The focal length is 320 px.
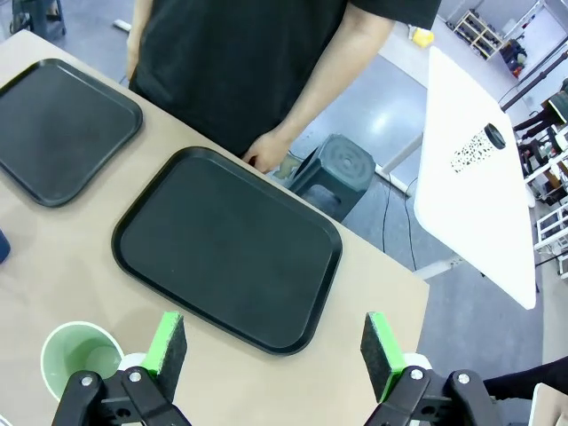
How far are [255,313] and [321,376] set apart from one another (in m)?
0.150

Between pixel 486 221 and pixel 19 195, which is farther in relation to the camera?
pixel 486 221

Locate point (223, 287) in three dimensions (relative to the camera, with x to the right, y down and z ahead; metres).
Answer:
(-0.093, 0.102, 0.469)

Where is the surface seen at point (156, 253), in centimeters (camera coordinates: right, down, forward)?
(-19.2, 5.0, 45.3)

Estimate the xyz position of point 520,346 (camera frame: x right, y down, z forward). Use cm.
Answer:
(185.4, 99.6, 188.9)

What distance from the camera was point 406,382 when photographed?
81 millimetres

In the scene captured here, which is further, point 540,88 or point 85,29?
point 540,88

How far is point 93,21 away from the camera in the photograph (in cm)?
171.3

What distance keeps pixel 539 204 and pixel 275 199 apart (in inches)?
159.38

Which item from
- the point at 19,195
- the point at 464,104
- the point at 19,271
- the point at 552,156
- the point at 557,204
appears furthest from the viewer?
the point at 557,204

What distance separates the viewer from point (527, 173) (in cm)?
297.8

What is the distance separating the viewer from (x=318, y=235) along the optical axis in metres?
0.574

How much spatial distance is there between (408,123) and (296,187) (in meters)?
1.476

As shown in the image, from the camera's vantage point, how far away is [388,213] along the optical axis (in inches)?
72.41

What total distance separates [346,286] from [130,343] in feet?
1.217

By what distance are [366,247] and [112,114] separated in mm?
555

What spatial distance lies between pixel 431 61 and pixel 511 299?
1.954 m

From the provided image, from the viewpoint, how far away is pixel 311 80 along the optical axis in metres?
0.535

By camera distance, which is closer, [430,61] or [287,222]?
[287,222]

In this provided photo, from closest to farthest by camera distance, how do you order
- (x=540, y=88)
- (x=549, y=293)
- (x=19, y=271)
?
(x=19, y=271) < (x=549, y=293) < (x=540, y=88)

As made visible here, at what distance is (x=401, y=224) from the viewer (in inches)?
72.51

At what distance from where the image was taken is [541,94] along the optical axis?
4.325 meters

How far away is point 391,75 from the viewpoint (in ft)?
8.673
